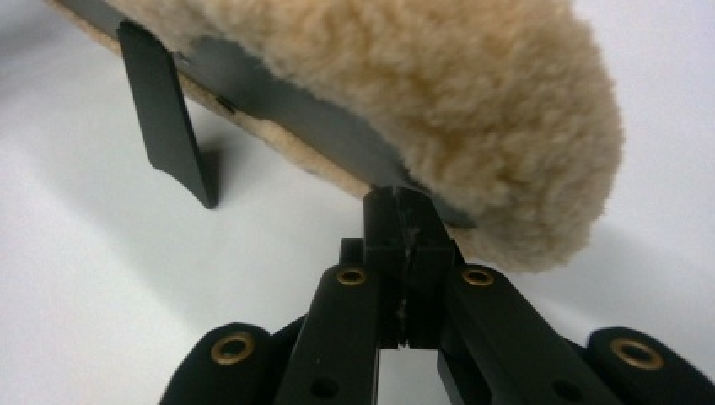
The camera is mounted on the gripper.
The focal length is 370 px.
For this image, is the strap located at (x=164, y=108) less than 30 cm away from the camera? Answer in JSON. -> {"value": true}
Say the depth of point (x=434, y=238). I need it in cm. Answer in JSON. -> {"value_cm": 8.0}
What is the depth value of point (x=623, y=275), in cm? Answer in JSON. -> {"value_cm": 13.4}
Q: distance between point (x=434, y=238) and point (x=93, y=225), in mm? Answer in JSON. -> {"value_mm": 173}
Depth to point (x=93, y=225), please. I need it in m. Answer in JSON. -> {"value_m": 0.176}
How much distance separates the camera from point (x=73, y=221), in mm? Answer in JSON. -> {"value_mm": 178}
